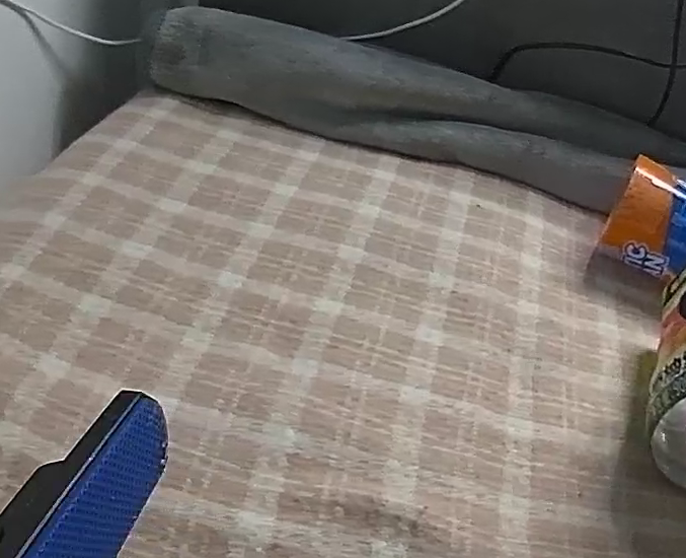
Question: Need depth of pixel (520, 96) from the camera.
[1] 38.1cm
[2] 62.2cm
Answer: 1

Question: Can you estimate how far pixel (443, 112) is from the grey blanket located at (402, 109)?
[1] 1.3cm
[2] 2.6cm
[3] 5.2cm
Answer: 2

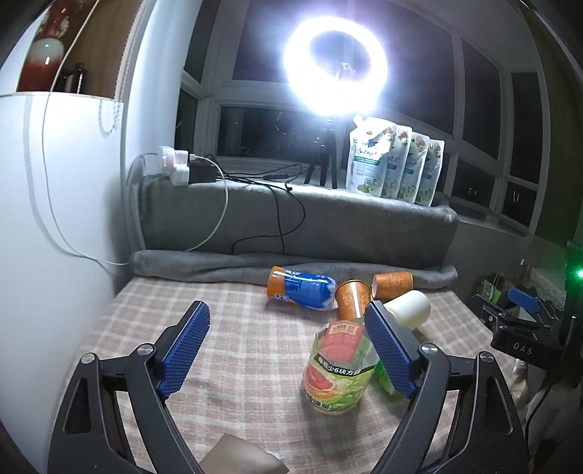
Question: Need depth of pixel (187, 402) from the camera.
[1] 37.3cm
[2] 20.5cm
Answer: 2

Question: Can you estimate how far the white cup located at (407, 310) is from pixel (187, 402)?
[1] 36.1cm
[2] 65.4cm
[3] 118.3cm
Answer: 1

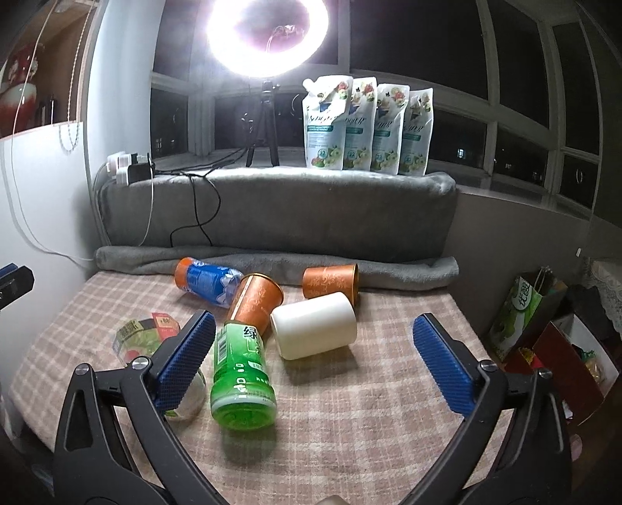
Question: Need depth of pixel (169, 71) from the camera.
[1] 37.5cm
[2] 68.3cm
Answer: 2

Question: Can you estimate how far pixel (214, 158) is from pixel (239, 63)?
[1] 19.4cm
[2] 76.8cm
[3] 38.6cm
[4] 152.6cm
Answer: 2

